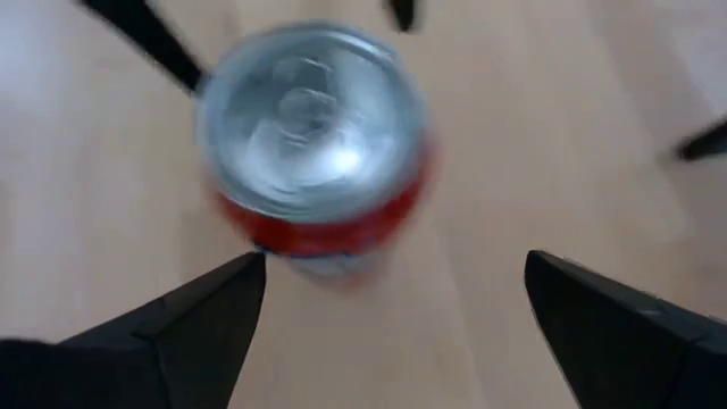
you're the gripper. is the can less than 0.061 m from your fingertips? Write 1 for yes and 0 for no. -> 1
